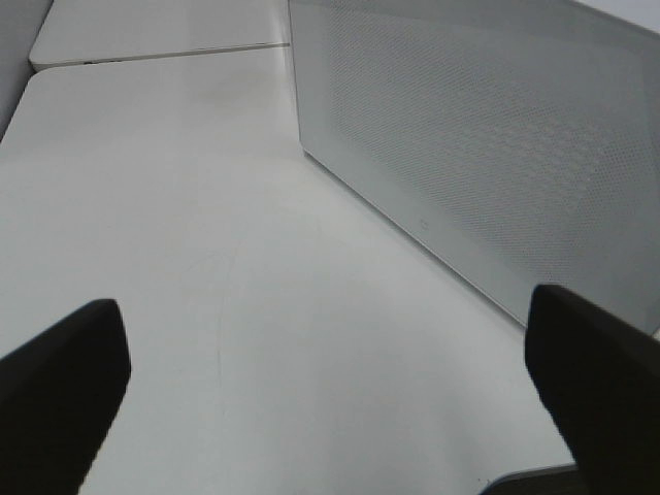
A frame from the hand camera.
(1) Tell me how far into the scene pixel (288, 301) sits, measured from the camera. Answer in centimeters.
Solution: Its depth is about 43.5 cm.
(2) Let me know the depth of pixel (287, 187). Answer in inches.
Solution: Pixel (287, 187) sits about 20.7 in away.
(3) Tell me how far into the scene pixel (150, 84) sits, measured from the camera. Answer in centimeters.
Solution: That's 65.8 cm.
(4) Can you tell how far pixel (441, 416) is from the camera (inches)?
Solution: Pixel (441, 416) sits about 14.5 in away.
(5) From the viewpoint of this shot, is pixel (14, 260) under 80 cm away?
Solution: yes
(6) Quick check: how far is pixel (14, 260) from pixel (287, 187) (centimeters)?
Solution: approx 26.3 cm
